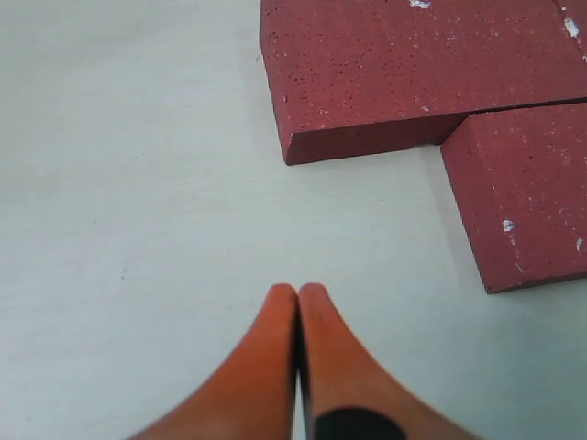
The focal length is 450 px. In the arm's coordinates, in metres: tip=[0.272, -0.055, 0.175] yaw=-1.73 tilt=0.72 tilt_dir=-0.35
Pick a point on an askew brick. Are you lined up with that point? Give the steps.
Askew brick: at (516, 162)
Going straight down, the gripper lands at: (247, 345)
Error right in the image ≈ 0.173 m
Error up in the image ≈ 0.118 m
Image right, in the arm's axes = (cos(yaw), sin(yaw)) = (cos(-1.73), sin(-1.73)) = (-0.159, -0.987)
Image up, in the arm's axes = (-sin(yaw), cos(yaw)) = (0.987, -0.159)
Move = error right × image right + error up × image up = 0.173 × (-0.159, -0.987) + 0.118 × (0.987, -0.159) = (0.089, -0.190) m
Goal = tip + move = (0.272, -0.055) + (0.089, -0.190) = (0.361, -0.245) m
Length of the move = √(0.089² + (-0.190)²) = 0.210 m
Lined up (within 0.02 m)? 0.210 ≥ 0.02, so no
